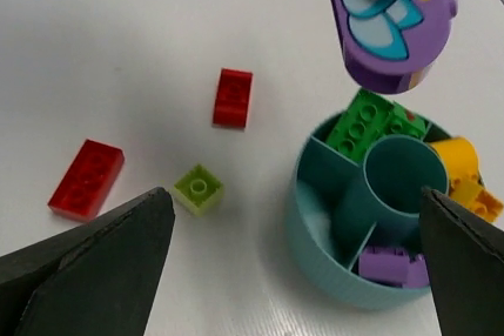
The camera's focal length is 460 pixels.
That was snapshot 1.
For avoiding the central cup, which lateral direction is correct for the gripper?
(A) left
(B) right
A
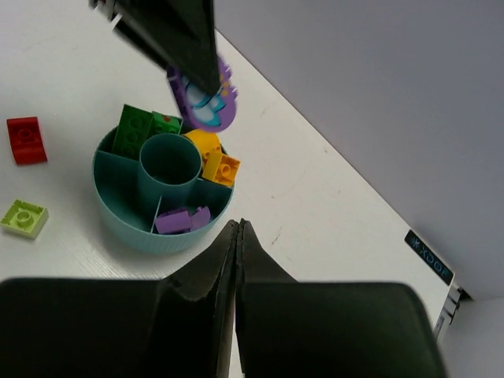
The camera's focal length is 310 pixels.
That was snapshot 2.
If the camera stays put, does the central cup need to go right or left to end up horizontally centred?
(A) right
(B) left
A
